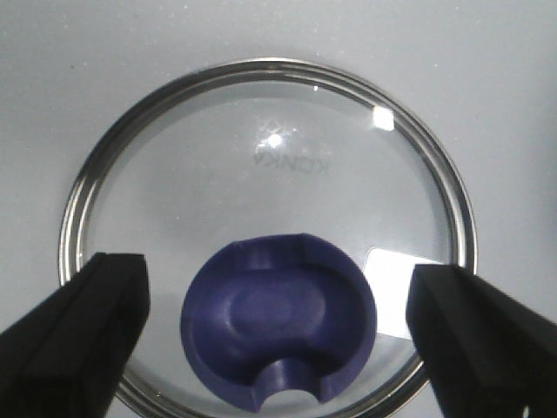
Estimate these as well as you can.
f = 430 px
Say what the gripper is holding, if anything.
The gripper does not appear to be holding anything.
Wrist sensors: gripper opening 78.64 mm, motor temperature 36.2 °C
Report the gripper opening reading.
The gripper opening reads 78.64 mm.
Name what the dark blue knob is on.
A clear round lid
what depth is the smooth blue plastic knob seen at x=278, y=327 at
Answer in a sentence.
As far as I can tell, the smooth blue plastic knob seen at x=278, y=327 is 5 inches from the camera.
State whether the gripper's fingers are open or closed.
The gripper's fingers are open.
